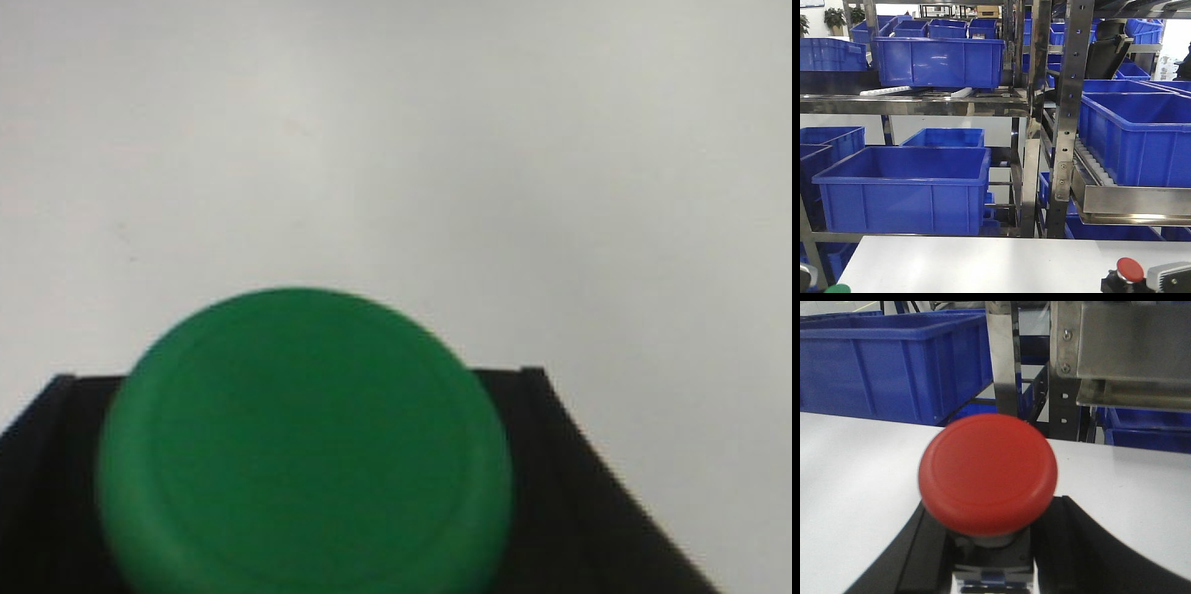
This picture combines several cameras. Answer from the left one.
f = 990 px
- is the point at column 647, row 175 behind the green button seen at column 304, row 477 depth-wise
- Yes.
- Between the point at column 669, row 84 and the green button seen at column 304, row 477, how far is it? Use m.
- 0.311 m.
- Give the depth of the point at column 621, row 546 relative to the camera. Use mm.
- 88 mm.
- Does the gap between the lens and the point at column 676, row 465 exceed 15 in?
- No.
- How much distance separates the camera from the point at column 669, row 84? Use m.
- 0.364 m.
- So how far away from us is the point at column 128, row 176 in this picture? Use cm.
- 32.5 cm.
